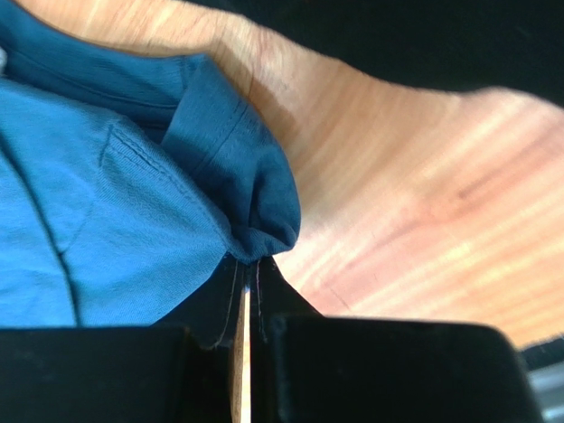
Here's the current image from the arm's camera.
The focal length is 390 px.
Is the separation between the point at (138, 17) and the camera under 30 cm? True or false?
Answer:
True
Is the separation between the point at (524, 380) and the camera under 2 cm? True or false?
Answer:
False
Is the separation between the point at (186, 405) and the camera under 2 cm? True or false?
Answer:
False
Is the separation between the point at (209, 154) and the camera under 9 cm? True or false?
Answer:
False
Is the separation between the point at (559, 297) and the camera under 7 cm? True or false?
Answer:
False
Is the separation between the point at (352, 301) and the camera under 40 cm? True or false?
Answer:
True
Report the depth value at the point at (538, 102). Report lengths in centimetres. Tell me briefly.
Answer:
Roughly 11.5 cm.
